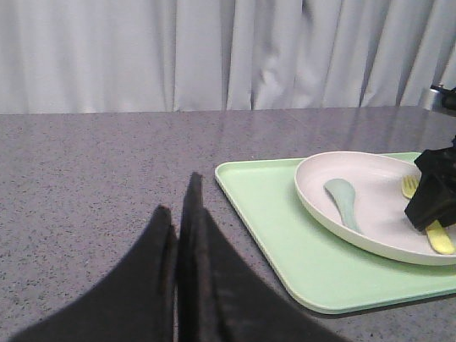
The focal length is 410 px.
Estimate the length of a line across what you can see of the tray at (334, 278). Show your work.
Actual size ≈ 26.4 cm
Edges: (216, 172), (402, 302)
Apparent size = √((402 - 216)² + (302 - 172)²) = 227 px
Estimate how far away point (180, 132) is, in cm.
70.8
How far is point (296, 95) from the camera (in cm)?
87.6
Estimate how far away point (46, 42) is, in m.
0.690
